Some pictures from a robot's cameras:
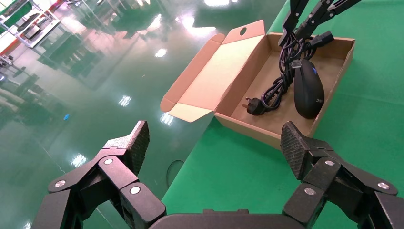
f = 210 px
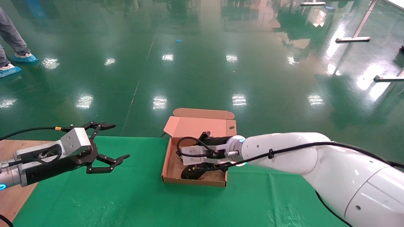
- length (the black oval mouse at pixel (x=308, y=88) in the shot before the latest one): 10cm.
